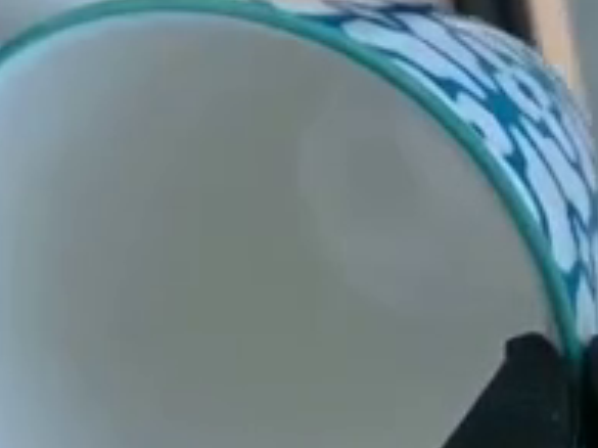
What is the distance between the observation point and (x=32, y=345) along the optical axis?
0.137 meters

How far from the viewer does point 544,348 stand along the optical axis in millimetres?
100

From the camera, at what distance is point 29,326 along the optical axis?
137 mm

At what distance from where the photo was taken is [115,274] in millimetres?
142

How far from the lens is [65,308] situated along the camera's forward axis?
0.140 metres

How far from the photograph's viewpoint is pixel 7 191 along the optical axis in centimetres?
13.0
